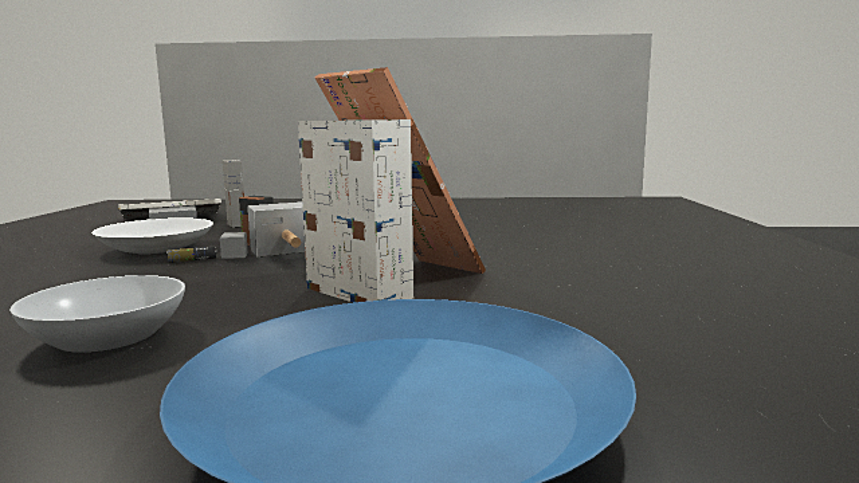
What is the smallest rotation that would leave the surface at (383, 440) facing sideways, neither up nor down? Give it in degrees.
90°

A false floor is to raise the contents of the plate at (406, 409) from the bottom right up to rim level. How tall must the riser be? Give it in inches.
0.8 inches

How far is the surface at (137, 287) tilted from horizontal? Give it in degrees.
62°

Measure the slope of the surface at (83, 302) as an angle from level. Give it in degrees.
53°

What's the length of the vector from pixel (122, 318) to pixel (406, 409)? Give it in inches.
8.3 inches

